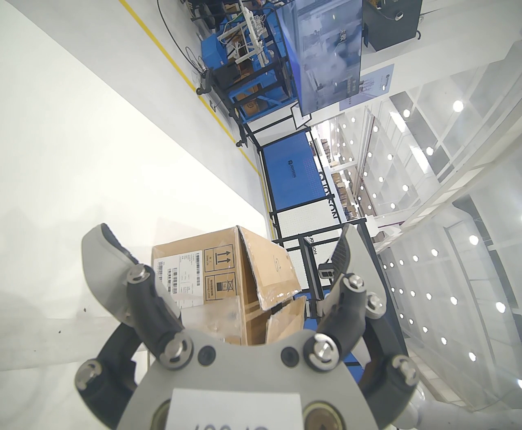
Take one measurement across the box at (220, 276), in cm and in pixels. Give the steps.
Actual span ≈ 20.8 cm
Opposite edges: (158, 245), (276, 305)
Apparent span = √((276 - 158)² + (305 - 245)²) = 132 px
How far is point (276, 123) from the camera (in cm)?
347.7
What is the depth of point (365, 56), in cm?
286.8
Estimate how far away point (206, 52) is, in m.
2.618
